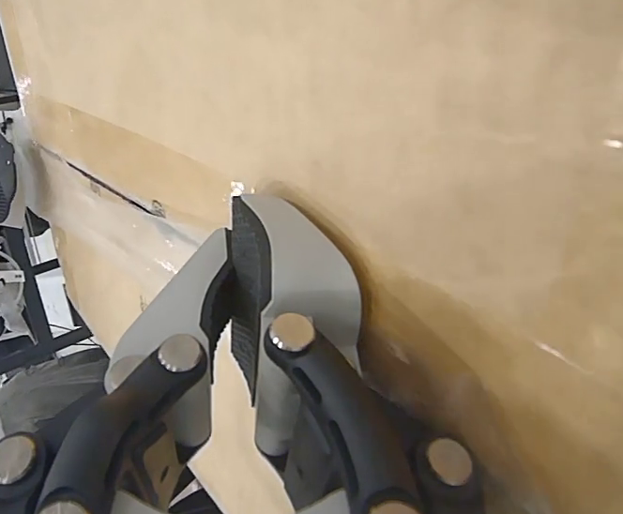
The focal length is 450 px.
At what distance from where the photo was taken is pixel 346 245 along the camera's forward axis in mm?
104

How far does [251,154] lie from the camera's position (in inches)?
4.59

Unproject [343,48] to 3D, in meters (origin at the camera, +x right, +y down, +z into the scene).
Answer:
(0.006, -0.039, 0.084)

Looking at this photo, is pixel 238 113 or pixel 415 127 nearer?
pixel 415 127

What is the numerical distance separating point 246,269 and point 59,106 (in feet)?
0.527

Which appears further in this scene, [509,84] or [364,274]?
[364,274]

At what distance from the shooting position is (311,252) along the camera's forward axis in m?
0.097

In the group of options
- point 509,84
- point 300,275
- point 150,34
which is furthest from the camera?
point 150,34

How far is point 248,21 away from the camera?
3.90 inches

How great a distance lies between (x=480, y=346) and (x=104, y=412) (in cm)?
6.5

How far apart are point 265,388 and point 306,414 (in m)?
0.011

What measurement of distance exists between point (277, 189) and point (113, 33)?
8.8cm

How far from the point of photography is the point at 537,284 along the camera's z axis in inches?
3.01

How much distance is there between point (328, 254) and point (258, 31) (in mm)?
53

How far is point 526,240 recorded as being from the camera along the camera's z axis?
0.075 meters

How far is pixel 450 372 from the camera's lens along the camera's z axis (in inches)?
3.77

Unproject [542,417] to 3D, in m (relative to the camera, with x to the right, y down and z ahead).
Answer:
(0.039, 0.027, 0.085)

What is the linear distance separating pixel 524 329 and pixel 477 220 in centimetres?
1.9

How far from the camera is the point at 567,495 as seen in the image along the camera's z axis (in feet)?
0.286

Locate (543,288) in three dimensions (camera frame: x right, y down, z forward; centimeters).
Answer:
(3.6, 0.5, 7.6)

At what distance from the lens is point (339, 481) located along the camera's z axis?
7.1 centimetres

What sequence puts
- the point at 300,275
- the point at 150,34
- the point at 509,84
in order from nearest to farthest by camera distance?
the point at 509,84, the point at 300,275, the point at 150,34
